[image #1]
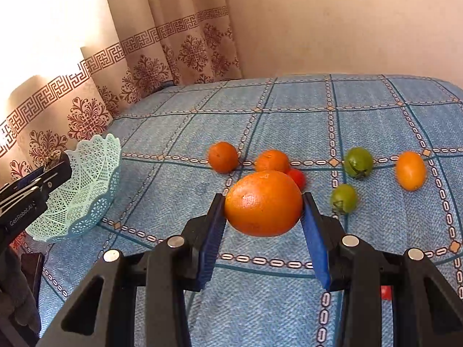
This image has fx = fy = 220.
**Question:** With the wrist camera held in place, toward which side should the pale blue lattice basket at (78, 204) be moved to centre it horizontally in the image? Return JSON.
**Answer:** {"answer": "right"}

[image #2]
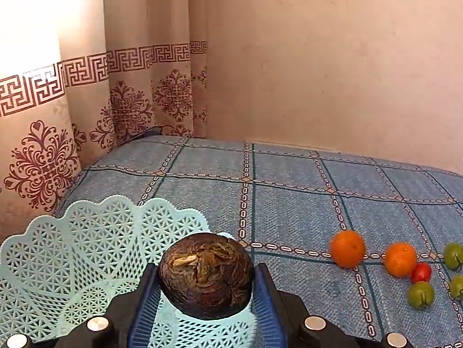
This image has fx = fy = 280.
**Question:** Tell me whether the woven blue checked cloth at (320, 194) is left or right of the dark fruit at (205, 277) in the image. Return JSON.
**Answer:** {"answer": "right"}

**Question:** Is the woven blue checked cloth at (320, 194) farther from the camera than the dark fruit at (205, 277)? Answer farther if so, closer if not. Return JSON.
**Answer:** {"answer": "farther"}

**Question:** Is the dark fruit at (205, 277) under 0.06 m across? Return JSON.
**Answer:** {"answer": true}

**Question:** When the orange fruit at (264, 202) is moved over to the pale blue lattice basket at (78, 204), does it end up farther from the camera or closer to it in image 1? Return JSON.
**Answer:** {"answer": "farther"}

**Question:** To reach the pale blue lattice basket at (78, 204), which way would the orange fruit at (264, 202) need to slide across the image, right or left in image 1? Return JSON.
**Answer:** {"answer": "left"}

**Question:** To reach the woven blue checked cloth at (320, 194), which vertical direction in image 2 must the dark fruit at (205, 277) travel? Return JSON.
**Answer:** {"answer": "up"}

